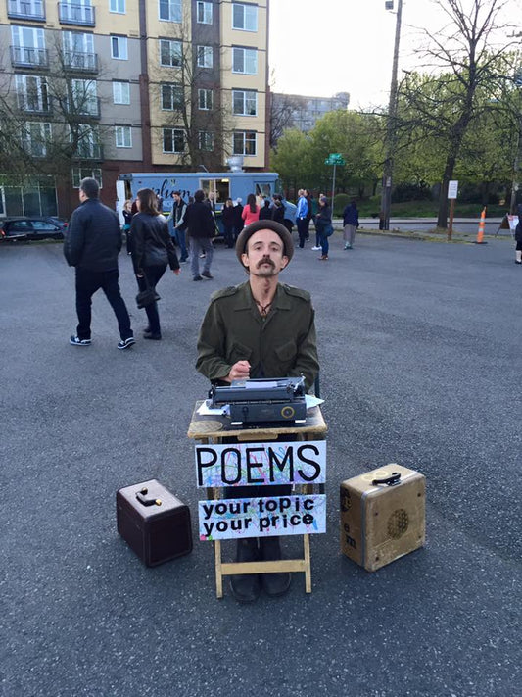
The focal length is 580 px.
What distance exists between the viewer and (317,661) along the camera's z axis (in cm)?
244

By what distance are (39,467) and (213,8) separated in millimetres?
43276

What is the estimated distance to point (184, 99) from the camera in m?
37.8

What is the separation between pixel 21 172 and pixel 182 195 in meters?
8.25

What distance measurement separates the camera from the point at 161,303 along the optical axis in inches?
407

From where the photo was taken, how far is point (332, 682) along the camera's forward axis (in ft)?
7.66

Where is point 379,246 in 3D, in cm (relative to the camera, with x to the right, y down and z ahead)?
(440, -378, 2144)

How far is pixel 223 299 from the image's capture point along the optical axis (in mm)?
3127

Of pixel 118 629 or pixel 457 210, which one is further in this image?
pixel 457 210

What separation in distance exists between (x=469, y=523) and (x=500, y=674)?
1.16m

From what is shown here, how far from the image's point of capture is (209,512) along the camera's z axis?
2.83 metres

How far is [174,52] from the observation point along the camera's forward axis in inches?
1538

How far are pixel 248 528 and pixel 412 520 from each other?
0.94 meters

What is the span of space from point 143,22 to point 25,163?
59.2 feet

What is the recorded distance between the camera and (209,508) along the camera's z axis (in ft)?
9.27

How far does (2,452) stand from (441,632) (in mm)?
3396

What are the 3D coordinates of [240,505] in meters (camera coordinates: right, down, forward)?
(-0.10, 0.77, 2.83)

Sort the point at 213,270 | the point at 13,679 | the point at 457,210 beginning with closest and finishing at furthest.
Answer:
the point at 13,679
the point at 213,270
the point at 457,210

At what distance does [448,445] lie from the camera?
4.50 m

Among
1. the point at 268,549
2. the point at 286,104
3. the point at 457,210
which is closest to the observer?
the point at 268,549

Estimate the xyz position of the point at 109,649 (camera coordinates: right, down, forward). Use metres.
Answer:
(-0.66, 1.32, 2.53)

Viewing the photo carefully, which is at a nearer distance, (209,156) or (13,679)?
(13,679)

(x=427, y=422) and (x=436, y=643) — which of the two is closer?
(x=436, y=643)
